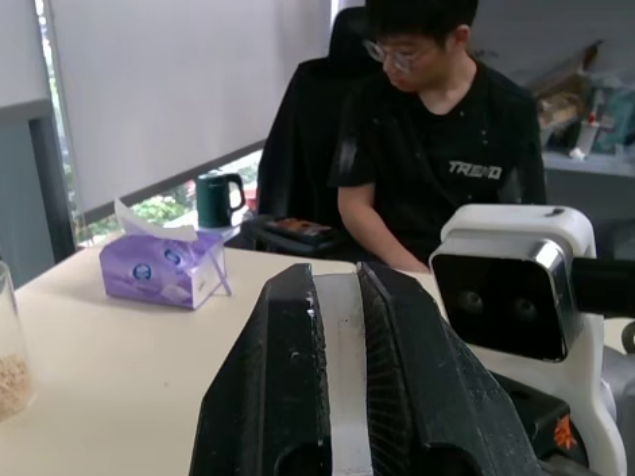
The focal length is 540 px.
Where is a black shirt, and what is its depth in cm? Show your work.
Location: (432, 165)
Endpoints: (331, 176), (540, 153)
Size in pixels = sqrt((540 - 331)^2 + (176 - 153)^2) = 210 px
True size ≈ 41.8 cm
Distance = focal length * true size / size in pixels = 540 * 41.8 / 210 = 107.5 cm
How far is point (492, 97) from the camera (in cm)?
104.4
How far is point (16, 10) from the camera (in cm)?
84.8
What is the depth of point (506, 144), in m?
1.037
